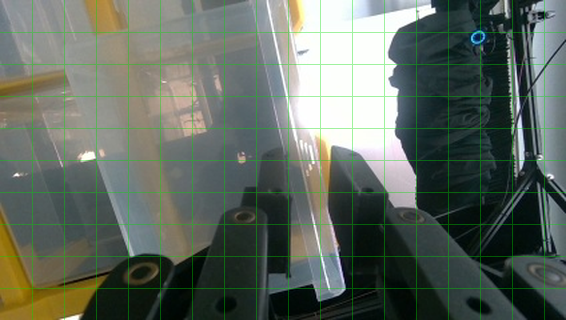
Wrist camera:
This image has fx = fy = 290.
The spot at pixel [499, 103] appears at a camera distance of 1.45 metres.
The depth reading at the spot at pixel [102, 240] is 0.18 metres.
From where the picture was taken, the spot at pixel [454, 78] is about 1.34 metres away.
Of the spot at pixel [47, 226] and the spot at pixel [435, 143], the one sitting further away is the spot at pixel [435, 143].
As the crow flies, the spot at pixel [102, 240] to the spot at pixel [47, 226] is 0.03 metres.
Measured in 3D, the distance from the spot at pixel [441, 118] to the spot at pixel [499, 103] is 0.35 metres.
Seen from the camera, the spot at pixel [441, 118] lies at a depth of 1.39 metres.
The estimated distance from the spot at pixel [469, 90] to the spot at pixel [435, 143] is 0.28 metres.
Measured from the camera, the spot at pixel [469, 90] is 1.34 metres away.
